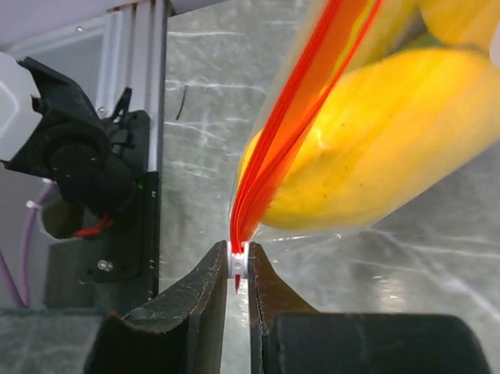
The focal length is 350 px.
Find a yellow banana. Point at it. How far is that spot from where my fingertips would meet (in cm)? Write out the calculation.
Where the fingertips would meet: pixel (237, 251), depth ~ 14.9 cm
Yellow banana: pixel (404, 118), depth ~ 11.9 cm
Forward = object depth - fingertip depth = 11.9 - 14.9 = -3.0 cm
Right of the fingertips ~ 5.9 cm
Down from the fingertips ~ -5.0 cm
Straight-line distance = sqrt(forward**2 + right**2 + down**2) = sqrt((-3.0)**2 + 5.9**2 + (-5.0)**2) = 8.3 cm
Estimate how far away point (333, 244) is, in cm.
31.3
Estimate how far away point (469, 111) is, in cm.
11.9
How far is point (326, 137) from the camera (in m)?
0.120
